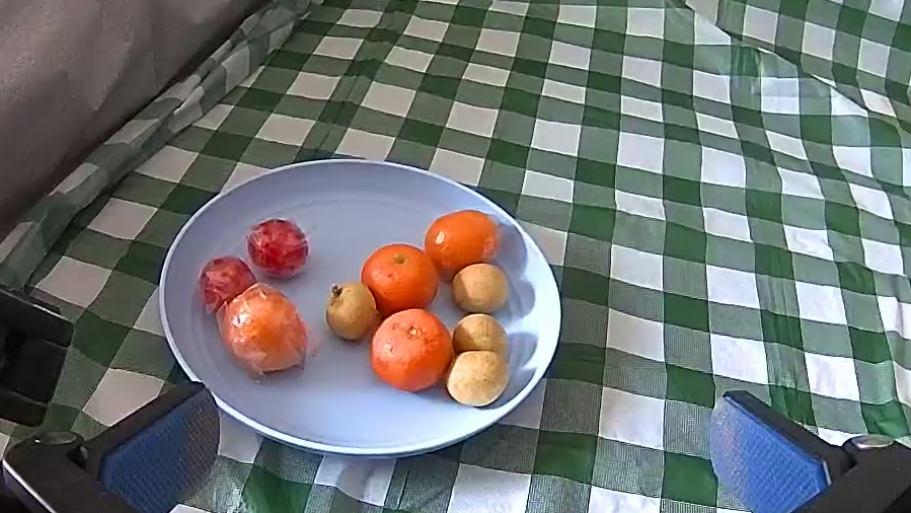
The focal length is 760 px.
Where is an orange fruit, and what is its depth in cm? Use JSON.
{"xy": [408, 342], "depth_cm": 33.5}
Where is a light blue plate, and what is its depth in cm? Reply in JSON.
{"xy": [329, 406], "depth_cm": 32.9}
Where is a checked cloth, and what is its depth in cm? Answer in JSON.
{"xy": [853, 30], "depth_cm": 64.0}
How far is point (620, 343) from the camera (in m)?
0.388
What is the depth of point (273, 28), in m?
0.542
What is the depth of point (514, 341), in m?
0.364
